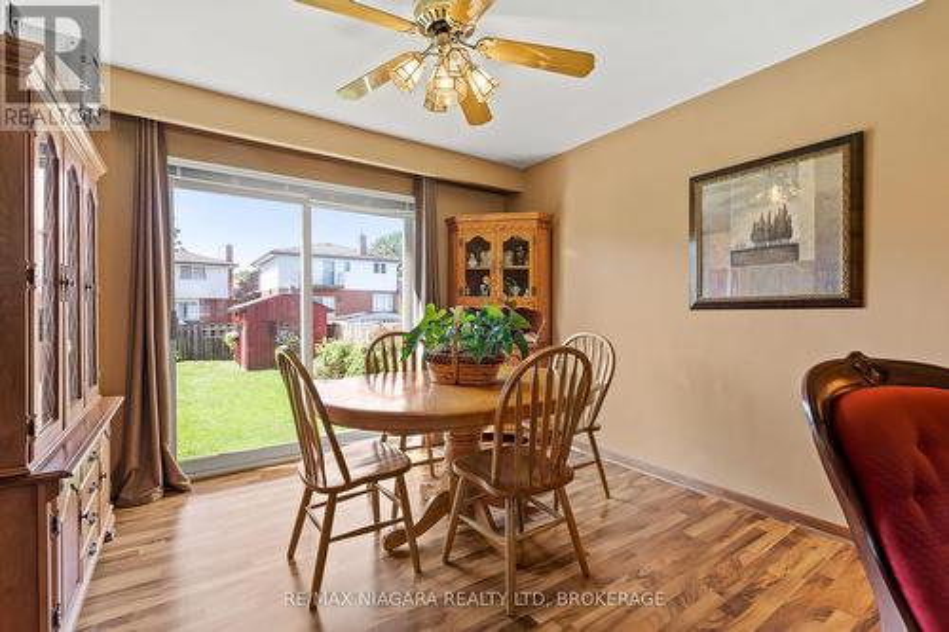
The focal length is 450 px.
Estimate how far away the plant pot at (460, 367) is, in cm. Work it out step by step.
Endpoints: (427, 367), (499, 372)
True size: about 35.1 cm
Apparent size = sqrt((499 - 427)^2 + (372 - 367)^2) = 72 px
Distance = focal length * true size / apparent size = 450 * 35.1 / 72 = 219.4 cm
